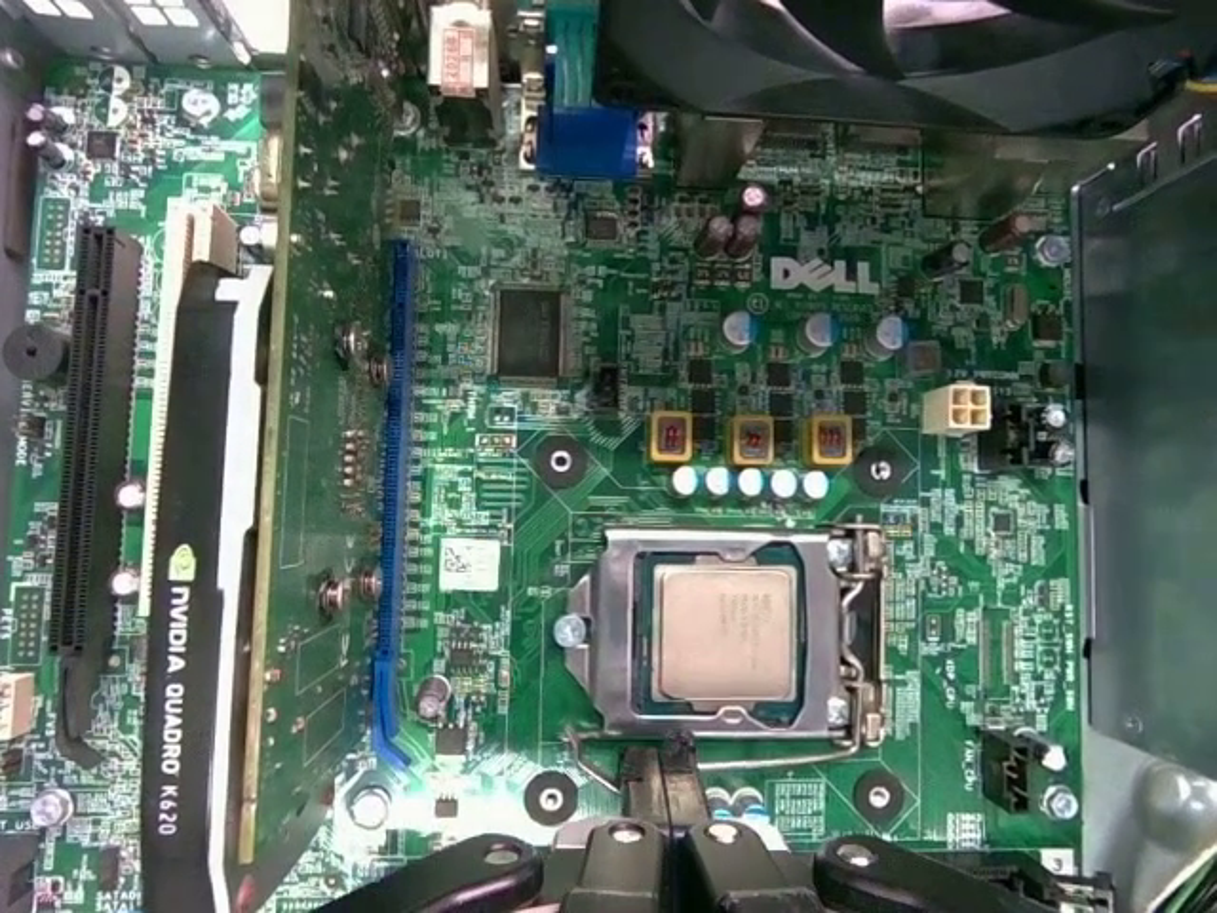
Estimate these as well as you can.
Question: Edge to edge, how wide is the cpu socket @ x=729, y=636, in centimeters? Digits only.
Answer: 4.6

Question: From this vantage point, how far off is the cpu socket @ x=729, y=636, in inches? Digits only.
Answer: 6.6

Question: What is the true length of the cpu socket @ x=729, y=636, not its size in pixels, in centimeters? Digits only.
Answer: 6.8

